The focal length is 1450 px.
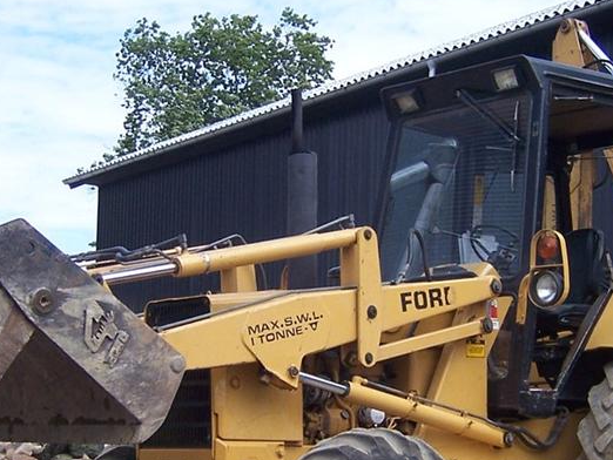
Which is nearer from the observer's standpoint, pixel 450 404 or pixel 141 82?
pixel 450 404

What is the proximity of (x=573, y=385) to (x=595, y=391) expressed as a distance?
0.34m

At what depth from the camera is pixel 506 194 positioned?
8.38m

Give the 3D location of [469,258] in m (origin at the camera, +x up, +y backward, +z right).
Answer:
(-0.17, -8.51, 0.95)

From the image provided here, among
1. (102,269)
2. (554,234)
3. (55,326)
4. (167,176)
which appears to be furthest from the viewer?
(167,176)

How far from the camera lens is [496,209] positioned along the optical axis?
8.45 metres

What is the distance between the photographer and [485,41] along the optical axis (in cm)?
1870

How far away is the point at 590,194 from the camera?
30.9 ft

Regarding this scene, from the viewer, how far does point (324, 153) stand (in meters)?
22.2

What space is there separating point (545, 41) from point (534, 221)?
10.8 metres

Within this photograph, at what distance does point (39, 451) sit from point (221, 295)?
43.9 ft

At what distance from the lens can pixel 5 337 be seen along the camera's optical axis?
223 inches

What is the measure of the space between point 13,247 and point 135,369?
78 cm

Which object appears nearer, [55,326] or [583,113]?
[55,326]

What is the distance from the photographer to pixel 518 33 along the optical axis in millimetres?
18216

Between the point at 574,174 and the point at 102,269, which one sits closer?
the point at 102,269

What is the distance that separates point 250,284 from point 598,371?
85.3 inches

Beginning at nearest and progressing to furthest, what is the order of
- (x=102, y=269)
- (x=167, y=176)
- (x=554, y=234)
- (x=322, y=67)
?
1. (x=102, y=269)
2. (x=554, y=234)
3. (x=167, y=176)
4. (x=322, y=67)

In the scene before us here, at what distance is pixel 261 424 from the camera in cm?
730

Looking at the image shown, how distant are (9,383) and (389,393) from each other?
226 centimetres

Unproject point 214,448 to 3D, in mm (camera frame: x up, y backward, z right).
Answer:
(-1088, -7201, -458)

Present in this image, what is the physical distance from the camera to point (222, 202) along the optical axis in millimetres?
25138

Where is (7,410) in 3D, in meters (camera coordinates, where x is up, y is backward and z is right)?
(-0.77, -6.21, -1.28)
